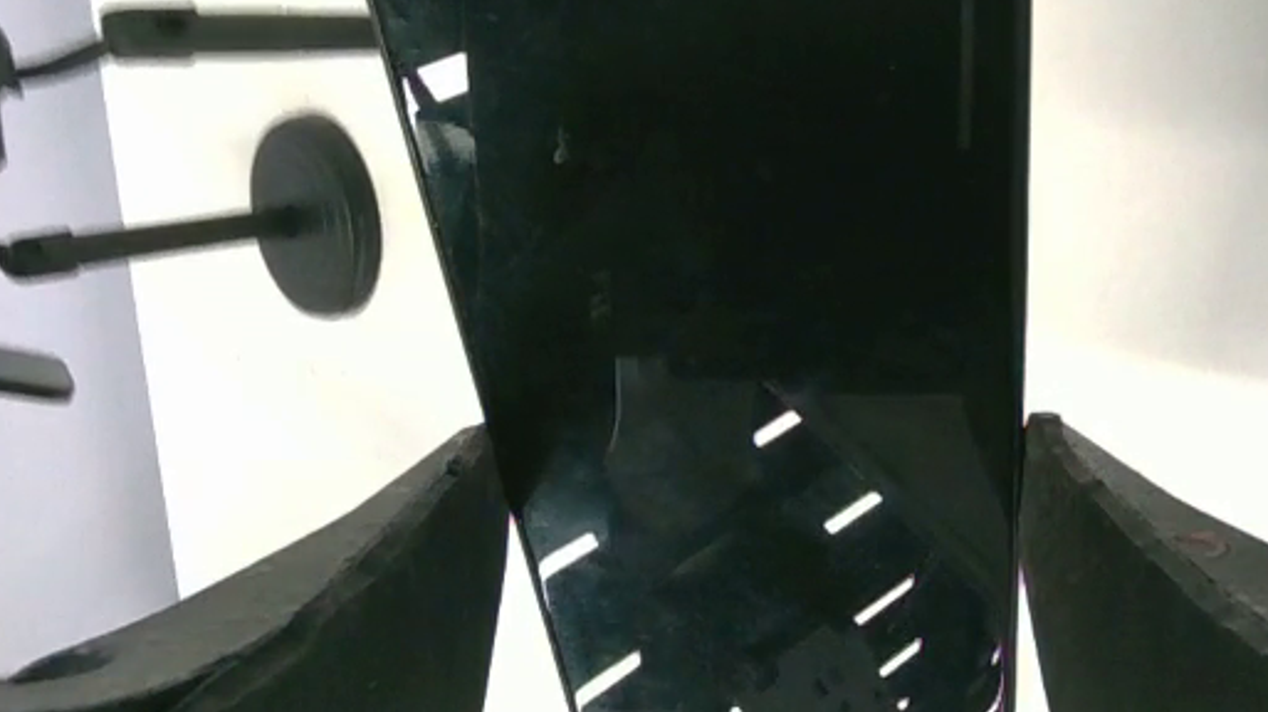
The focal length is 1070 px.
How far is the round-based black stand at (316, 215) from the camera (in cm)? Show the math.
Actual size ≈ 10.8 cm
Endpoints: (297, 118), (336, 314)
Apparent size = √((336 - 297)² + (314 - 118)²) = 200 px
Depth = focal length × actual size / apparent size = 1070 × 10.8 / 200 = 57.8 cm
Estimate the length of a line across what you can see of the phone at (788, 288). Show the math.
Actual size ≈ 6.7 cm
Endpoints: (458, 319), (1024, 266)
Apparent size = √((1024 - 458)² + (319 - 266)²) = 568 px
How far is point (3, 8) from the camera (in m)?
0.731
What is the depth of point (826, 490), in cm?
13.5
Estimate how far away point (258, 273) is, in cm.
65.4
